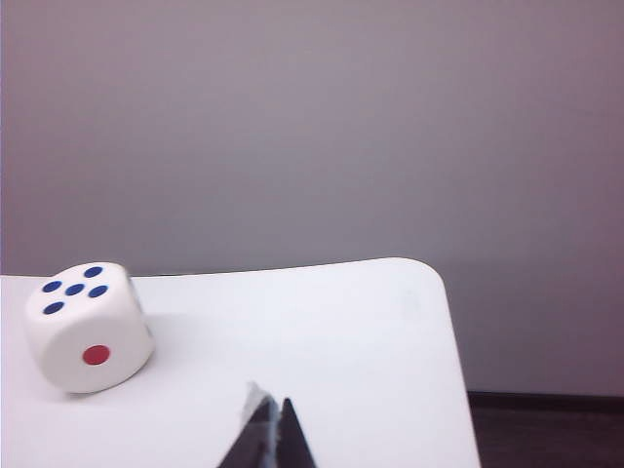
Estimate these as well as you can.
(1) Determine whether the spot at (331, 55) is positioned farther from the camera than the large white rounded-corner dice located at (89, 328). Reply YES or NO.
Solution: YES.
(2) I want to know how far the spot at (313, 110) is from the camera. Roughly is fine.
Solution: Around 75 centimeters.
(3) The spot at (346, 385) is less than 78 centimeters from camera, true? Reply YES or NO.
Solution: YES.
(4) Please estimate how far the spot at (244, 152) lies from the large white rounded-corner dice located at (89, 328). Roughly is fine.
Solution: Around 51 centimeters.
